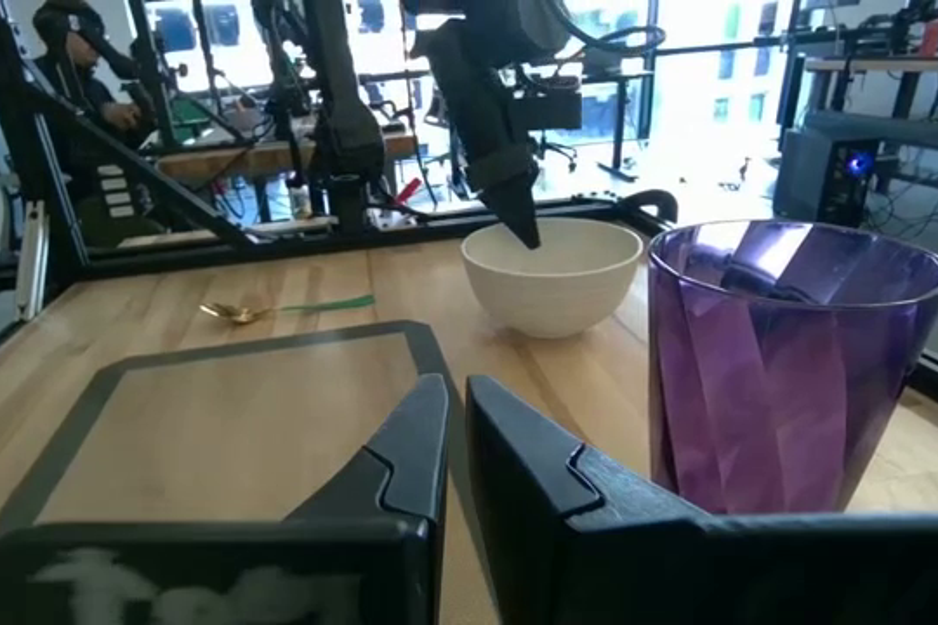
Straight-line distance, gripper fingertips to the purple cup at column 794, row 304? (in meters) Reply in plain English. The Euclidean distance from the gripper fingertips to the purple cup at column 794, row 304 is 0.114 metres.
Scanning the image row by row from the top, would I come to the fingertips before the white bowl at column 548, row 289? No.
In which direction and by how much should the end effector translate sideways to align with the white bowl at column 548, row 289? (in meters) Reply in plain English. Measured left/right from the fingertips, the white bowl at column 548, row 289 sits 0.094 metres right.
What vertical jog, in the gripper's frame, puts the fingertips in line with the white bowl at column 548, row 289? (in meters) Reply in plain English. The TCP, moving up or down in gripper coordinates to center on the white bowl at column 548, row 289, needs to go 0.084 metres down.
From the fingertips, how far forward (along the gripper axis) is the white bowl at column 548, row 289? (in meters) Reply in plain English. To be level with the white bowl at column 548, row 289, the gripper must still advance 0.321 metres.
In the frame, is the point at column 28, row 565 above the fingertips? No.
